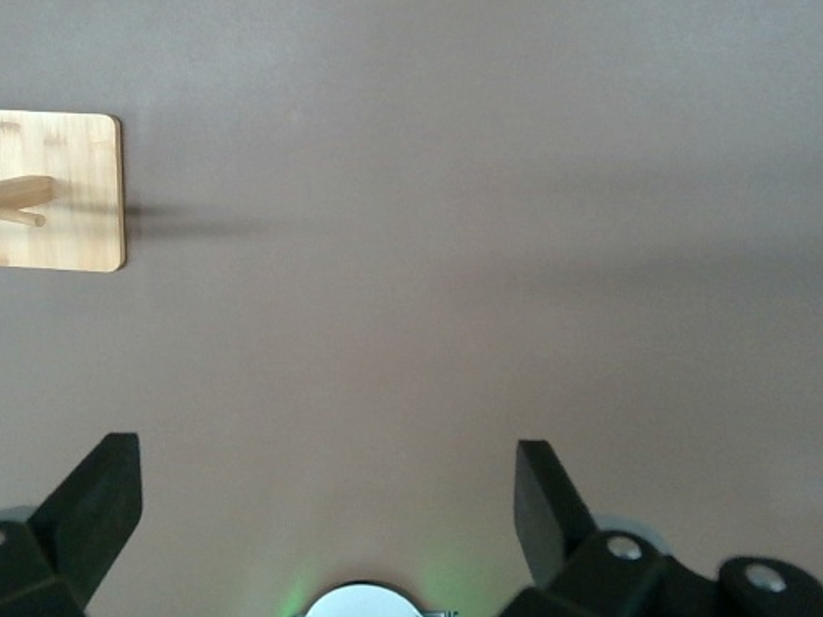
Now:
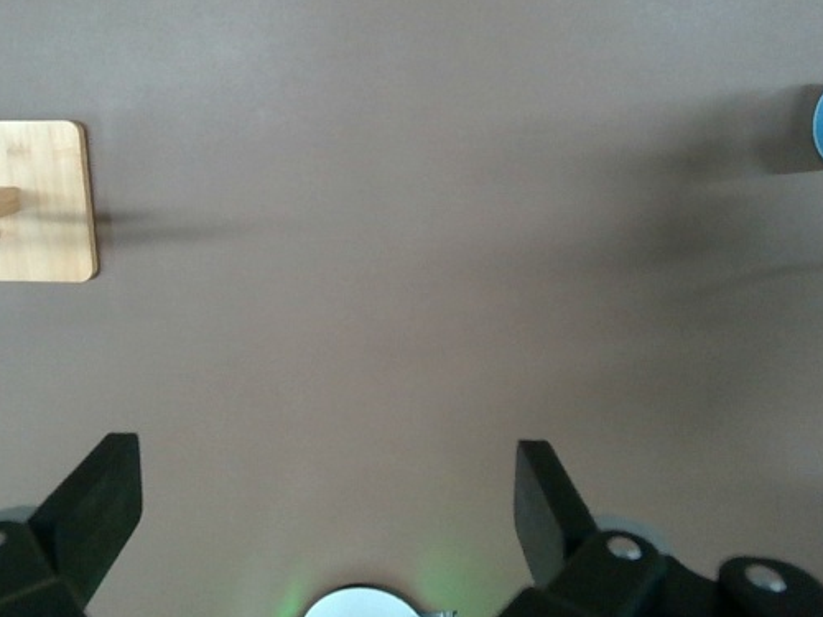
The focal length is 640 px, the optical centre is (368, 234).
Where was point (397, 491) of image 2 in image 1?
[406, 490]
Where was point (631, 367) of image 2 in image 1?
[639, 378]
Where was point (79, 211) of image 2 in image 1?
[111, 203]
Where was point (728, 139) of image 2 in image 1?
[742, 161]
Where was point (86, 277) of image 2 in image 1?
[113, 267]
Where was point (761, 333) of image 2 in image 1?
[765, 349]
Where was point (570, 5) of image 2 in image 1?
[597, 26]
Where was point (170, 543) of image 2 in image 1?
[179, 534]
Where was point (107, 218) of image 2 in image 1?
[137, 210]
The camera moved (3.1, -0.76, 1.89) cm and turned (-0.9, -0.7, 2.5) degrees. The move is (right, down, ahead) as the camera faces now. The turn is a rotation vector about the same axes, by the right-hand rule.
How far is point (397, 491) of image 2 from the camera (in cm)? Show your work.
Match in image 1: (406, 490)
Lens distortion: small
Corrected for the turn = (406, 490) rotated by (0.9, 0.7, -2.5) degrees = (424, 477)
Shift in x = 424 - 397 = 27 px
Pixels from centre = 424 - 368 = 56 px
Depth = (focal length * move right - pixels from centre * move ahead) / shift = (640 * 3.1 - 56 * 1.89) / 27 = (1984 - 105.84) / 27 = 1878.16 / 27 = 69.6 cm
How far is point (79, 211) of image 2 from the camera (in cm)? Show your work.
Match in image 1: (111, 203)
Lens distortion: small
Corrected for the turn = (111, 203) rotated by (0.9, 0.7, -2.5) degrees = (119, 204)
Shift in x = 119 - 79 = 40 px
Pixels from centre = 119 - 368 = -249 px
Depth = (focal length * move right - pixels from centre * move ahead) / shift = (640 * 3.1 - (-249) * 1.89) / 40 = (1984 - (-470.61)) / 40 = 2454.61 / 40 = 61.4 cm
